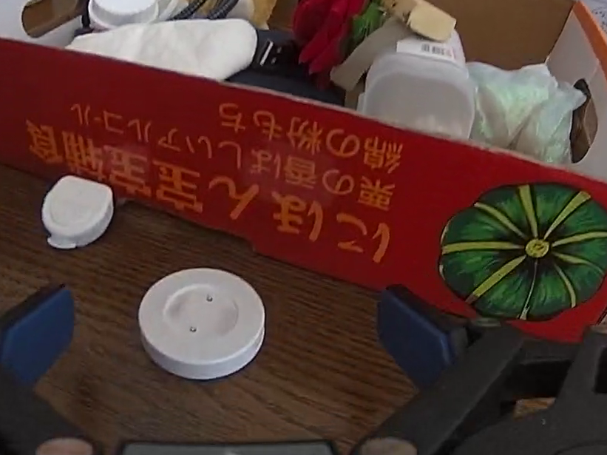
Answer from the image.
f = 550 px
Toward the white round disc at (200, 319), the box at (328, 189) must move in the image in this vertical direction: down.
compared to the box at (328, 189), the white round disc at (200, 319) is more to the left in this shot.
